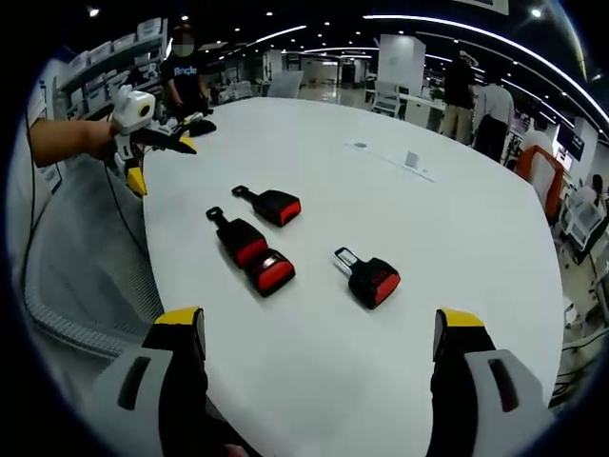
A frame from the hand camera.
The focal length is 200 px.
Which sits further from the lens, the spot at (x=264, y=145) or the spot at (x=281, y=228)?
spot at (x=264, y=145)
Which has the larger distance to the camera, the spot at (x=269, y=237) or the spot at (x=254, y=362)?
spot at (x=269, y=237)
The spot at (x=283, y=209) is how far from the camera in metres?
0.309
